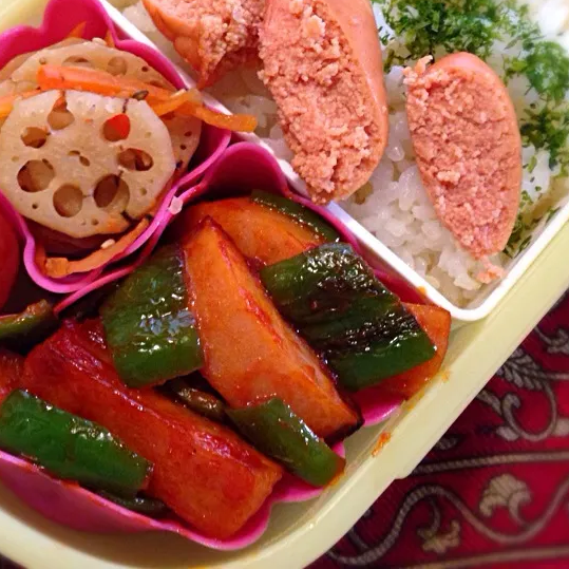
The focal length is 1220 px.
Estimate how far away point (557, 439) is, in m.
0.263
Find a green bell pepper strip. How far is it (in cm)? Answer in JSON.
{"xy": [346, 316], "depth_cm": 21.0}
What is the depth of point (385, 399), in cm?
21.7
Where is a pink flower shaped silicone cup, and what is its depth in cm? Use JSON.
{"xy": [74, 497], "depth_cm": 20.6}
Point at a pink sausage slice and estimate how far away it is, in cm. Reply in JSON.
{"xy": [324, 62], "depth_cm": 21.8}
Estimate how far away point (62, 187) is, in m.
0.218
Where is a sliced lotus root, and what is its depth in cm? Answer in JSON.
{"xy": [72, 55], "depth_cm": 22.1}
